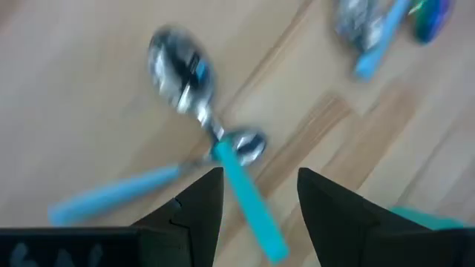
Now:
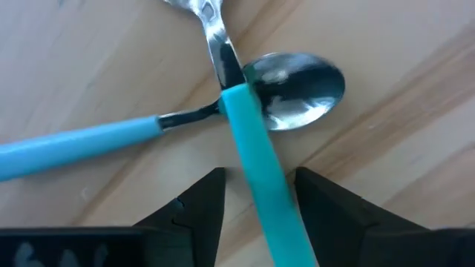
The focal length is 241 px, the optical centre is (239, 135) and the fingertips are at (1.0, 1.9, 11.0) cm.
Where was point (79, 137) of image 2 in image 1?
[128, 183]
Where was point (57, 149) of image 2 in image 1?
[111, 193]
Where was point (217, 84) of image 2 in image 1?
[204, 146]
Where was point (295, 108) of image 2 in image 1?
[249, 153]
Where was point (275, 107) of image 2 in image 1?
[241, 153]
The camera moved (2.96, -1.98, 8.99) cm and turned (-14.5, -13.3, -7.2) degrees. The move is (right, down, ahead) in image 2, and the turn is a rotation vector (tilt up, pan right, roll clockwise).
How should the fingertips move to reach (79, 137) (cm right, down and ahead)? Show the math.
Same point in image 1: (128, 183)
Lens distortion: small
Corrected for the turn = (128, 183) rotated by (14.5, 13.3, 7.2) degrees = (190, 110)
Shift in x = 190 - 79 = 111 px
Pixels from centre = 190 - 239 = -49 px
Depth = (focal length × move right - pixels from centre × move ahead) / shift = (241 × 2.96 - (-49) × 8.99) / 111 = (713.36 - (-440.51)) / 111 = 1153.87 / 111 = 10.4 cm
Right of the camera = (x - centre x) × depth / focal length = (79 - 239) × 10.4 / 241 = -6.9 cm
Down from the camera = (y - centre y) × depth / focal length = (137 - 135) × 10.4 / 241 = 0.1 cm
From the fingertips = (right, down, depth) - fingertips = (-6.9, 0.1, 10.4) - (1.0, 1.9, 11.0) = (-7.9, -1.8, -0.6) cm
Between the fingers? no
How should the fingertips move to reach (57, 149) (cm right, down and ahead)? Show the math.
Same point in image 1: (111, 193)
Lens distortion: small
Corrected for the turn = (111, 193) rotated by (14.5, 13.3, 7.2) degrees = (176, 117)
Shift in x = 176 - 57 = 119 px
Pixels from centre = 176 - 239 = -63 px
Depth = (focal length × move right - pixels from centre × move ahead) / shift = (241 × 2.96 - (-63) × 8.99) / 119 = (713.36 - (-566.37)) / 119 = 1279.73 / 119 = 10.8 cm
Right of the camera = (x - centre x) × depth / focal length = (57 - 239) × 10.8 / 241 = -8.2 cm
Down from the camera = (y - centre y) × depth / focal length = (149 - 135) × 10.8 / 241 = 0.6 cm
From the fingertips = (right, down, depth) - fingertips = (-8.2, 0.6, 10.8) - (1.0, 1.9, 11.0) = (-9.2, -1.3, -0.2) cm
Between the fingers? no
